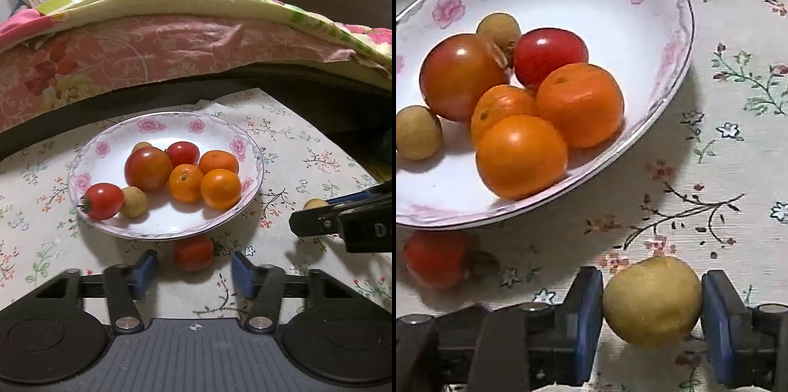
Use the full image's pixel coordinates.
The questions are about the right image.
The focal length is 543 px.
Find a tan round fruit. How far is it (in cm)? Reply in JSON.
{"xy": [651, 301], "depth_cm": 13.0}
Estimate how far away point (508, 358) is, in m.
0.08
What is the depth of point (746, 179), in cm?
20.8
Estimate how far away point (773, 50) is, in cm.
24.6
